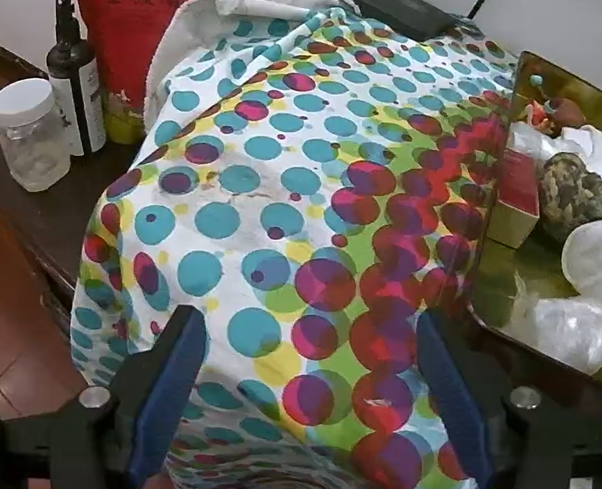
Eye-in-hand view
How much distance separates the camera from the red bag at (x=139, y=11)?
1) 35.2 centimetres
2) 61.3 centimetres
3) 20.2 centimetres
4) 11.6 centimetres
1
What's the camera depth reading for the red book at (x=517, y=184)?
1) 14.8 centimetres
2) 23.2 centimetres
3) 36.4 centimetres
2
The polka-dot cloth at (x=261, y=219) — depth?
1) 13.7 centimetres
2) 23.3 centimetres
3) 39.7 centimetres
2
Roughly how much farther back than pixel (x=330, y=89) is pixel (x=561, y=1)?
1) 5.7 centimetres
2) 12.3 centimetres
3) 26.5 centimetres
1
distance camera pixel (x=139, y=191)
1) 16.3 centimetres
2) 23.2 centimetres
2
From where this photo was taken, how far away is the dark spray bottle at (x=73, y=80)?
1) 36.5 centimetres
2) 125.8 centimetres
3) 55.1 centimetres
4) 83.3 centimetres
1
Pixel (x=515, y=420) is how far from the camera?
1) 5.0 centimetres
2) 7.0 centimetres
2
